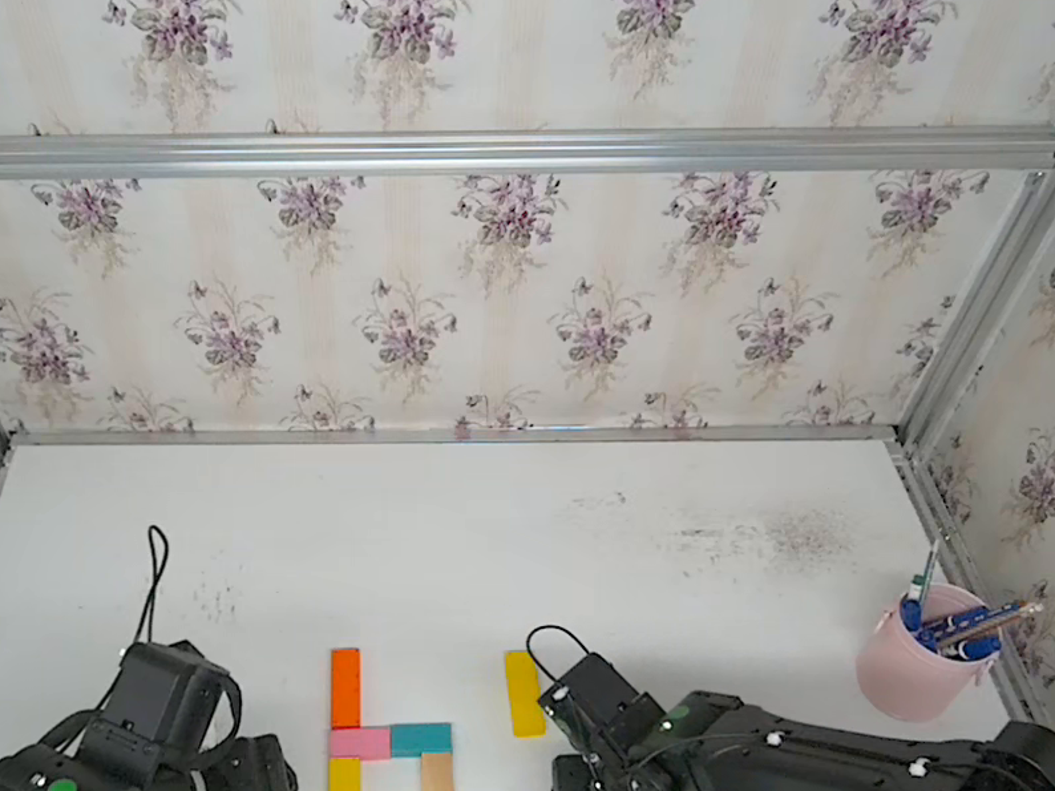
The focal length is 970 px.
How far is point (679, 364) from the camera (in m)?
1.204
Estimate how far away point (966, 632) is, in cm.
92.7
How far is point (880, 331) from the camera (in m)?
1.168
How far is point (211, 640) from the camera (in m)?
1.052
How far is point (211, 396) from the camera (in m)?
1.216
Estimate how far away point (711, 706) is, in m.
0.674
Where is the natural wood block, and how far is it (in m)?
(440, 782), 0.925 m
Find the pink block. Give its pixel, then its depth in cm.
(343, 739), 96.3 cm
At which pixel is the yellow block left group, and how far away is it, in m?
(346, 777), 0.933 m
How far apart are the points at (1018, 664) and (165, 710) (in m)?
0.959
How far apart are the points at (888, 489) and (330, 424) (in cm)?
70.3
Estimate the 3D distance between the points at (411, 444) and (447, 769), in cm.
45.3
